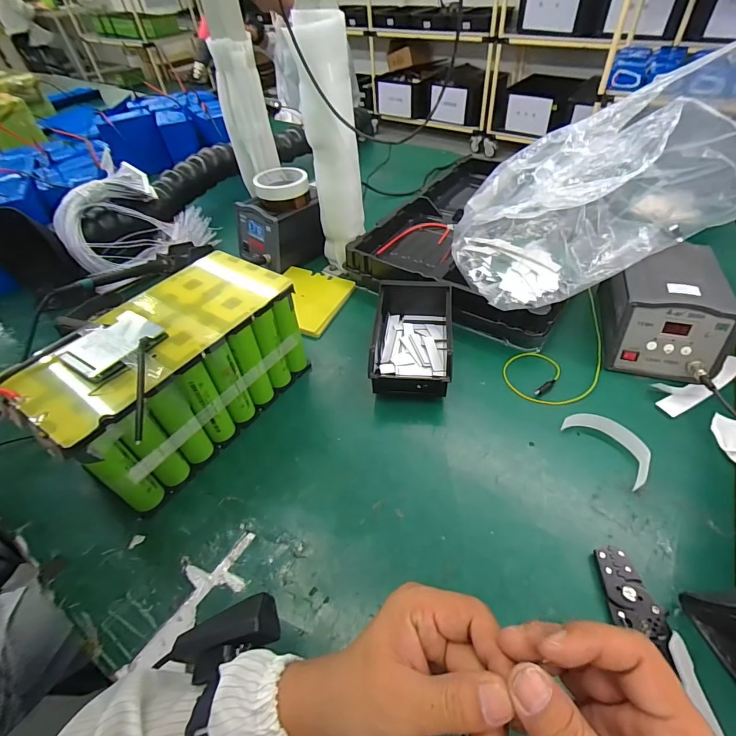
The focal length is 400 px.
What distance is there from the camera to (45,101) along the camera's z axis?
5.596 ft

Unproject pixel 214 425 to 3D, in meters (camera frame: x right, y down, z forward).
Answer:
(-0.177, 0.068, 0.470)

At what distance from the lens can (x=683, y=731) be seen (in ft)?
0.52

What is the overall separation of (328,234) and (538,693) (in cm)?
67.1

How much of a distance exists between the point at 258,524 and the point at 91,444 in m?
0.17

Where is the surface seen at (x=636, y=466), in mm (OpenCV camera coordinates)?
(304, 111, 431)

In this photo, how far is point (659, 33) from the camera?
1.79 meters

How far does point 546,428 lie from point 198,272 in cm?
47.3

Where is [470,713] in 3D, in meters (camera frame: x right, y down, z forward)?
(0.048, 0.159, 0.179)

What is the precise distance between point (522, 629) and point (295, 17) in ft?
2.20

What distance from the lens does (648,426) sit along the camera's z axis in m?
0.46

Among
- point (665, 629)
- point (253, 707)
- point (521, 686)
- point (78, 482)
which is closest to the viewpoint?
point (521, 686)

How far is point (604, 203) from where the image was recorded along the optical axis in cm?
55.3

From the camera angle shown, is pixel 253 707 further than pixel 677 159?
No

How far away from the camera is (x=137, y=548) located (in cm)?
40.8

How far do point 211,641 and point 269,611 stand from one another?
41mm

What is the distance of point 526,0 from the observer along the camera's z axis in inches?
80.63

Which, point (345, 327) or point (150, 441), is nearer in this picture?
point (150, 441)

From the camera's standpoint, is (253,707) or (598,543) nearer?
(253,707)

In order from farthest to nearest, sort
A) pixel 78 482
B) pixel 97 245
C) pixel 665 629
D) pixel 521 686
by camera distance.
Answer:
1. pixel 97 245
2. pixel 78 482
3. pixel 665 629
4. pixel 521 686

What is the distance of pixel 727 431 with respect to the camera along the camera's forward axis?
0.44 metres

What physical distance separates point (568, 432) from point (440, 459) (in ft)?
0.53

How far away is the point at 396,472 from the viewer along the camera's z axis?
17.74 inches
